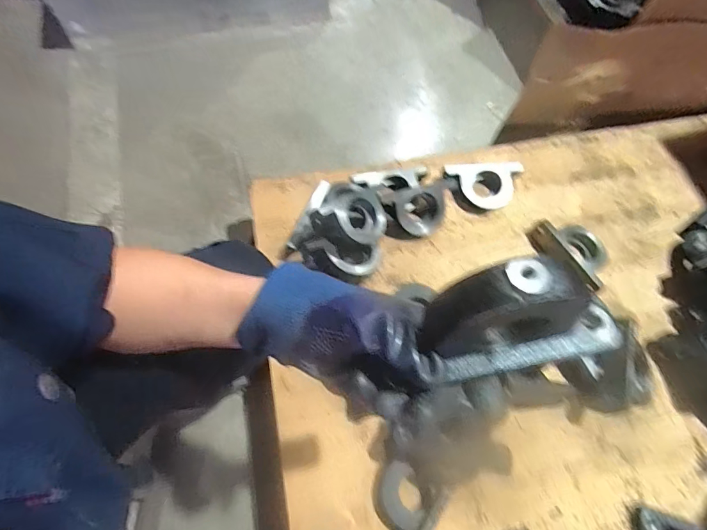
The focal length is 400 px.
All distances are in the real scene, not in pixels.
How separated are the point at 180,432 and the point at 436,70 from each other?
3.571 feet

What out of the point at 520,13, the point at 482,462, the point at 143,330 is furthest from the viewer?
the point at 520,13

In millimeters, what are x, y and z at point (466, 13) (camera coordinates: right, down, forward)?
(337, -757, 1193)

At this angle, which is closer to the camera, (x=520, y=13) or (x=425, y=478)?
(x=425, y=478)

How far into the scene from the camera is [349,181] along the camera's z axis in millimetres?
757

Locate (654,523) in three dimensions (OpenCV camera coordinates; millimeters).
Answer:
(413, 354, 568)

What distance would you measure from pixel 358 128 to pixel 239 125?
0.307m

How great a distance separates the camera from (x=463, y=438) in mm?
569

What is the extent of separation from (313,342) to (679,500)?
0.645 m

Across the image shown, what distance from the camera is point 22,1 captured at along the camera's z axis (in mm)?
1152

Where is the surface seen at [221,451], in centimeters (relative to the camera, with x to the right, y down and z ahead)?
(-24.0, 33.7, 74.0)

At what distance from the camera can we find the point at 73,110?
105.0 cm

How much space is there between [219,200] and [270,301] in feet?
2.397

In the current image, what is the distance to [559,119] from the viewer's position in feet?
2.974

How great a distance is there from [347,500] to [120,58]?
1.224 metres

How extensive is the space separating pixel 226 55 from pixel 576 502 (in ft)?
4.097

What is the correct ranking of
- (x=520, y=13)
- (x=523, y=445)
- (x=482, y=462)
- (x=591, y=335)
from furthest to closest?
(x=520, y=13), (x=523, y=445), (x=482, y=462), (x=591, y=335)

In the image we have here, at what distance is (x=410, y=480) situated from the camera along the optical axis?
57.5 centimetres

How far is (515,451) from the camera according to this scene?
1.986 feet

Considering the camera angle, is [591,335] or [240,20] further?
[240,20]

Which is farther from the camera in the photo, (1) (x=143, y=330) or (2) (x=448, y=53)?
(2) (x=448, y=53)

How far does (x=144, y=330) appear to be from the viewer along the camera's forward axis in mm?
317

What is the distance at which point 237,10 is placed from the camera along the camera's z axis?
1103 millimetres
